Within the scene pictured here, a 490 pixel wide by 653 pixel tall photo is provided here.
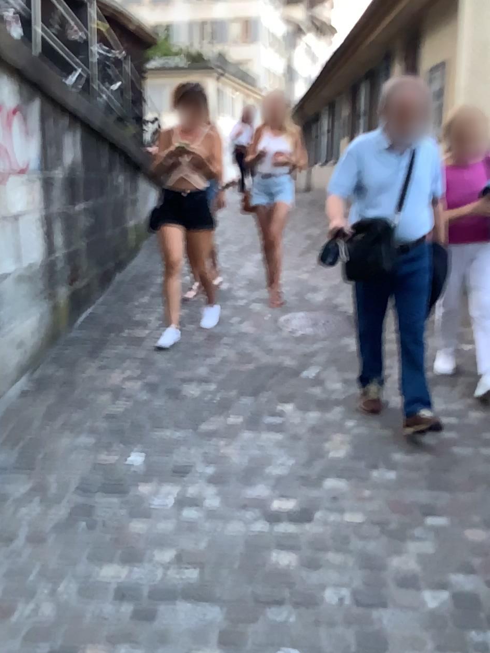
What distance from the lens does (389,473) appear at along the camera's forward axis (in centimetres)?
334

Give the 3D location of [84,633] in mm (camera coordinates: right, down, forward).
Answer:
(-429, 821, 2223)

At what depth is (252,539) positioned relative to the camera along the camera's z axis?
2.76m

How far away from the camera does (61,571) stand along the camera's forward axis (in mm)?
2518

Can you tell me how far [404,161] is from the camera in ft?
12.3

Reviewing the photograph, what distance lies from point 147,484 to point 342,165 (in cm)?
176

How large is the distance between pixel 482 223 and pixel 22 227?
7.95ft

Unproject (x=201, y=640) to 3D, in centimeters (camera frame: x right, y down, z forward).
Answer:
(-12, 84, 221)

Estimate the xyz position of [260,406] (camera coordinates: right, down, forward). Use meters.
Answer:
(0.08, 0.39, 4.04)

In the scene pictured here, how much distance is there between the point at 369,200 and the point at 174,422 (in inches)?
53.2

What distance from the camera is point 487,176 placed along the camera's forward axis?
436 centimetres

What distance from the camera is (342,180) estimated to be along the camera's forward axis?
3858mm

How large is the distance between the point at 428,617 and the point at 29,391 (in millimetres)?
2475

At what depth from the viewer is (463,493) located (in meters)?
3.20

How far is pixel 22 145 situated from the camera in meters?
4.25

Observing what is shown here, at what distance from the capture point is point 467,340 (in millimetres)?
4419
